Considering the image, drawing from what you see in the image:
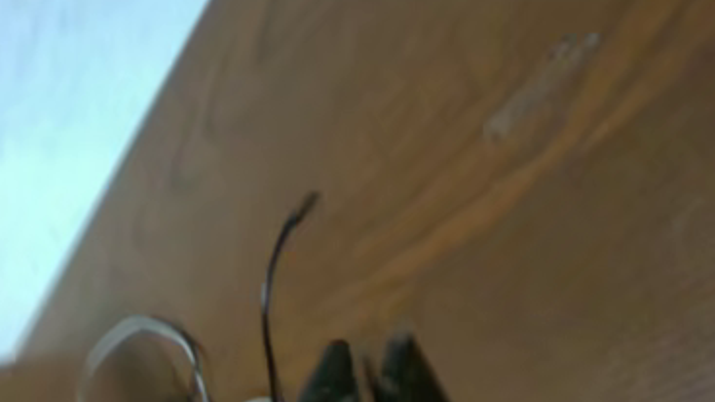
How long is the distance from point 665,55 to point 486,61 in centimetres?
10.2

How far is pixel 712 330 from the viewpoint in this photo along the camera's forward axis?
0.918ft

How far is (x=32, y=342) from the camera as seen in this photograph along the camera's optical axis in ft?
3.46

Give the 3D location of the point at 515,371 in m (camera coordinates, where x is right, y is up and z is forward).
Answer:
(0.087, -0.094, 0.356)

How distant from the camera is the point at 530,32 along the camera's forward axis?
1.119 feet

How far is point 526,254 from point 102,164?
575mm

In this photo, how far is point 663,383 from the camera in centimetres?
29.7

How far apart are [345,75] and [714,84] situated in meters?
0.25

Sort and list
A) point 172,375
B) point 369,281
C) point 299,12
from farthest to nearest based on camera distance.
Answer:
1. point 172,375
2. point 299,12
3. point 369,281

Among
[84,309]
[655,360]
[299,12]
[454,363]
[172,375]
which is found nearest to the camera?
[655,360]

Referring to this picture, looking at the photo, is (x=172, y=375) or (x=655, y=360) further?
(x=172, y=375)

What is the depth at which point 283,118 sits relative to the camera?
0.51 metres

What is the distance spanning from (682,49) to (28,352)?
1106mm

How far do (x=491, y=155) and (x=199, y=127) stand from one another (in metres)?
0.35

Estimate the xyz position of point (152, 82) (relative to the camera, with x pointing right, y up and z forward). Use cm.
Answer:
(-21.8, 12.6, 66.7)

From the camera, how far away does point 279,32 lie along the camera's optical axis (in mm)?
515

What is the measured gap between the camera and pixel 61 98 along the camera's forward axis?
635mm

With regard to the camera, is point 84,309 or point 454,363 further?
point 84,309

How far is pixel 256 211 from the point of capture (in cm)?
54.6

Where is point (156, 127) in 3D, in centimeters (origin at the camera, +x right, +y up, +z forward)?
(-22.1, 8.1, 69.0)

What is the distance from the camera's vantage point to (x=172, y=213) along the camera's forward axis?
66.4cm

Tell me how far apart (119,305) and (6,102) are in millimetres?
282

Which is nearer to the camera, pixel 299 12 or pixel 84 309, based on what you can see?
pixel 299 12
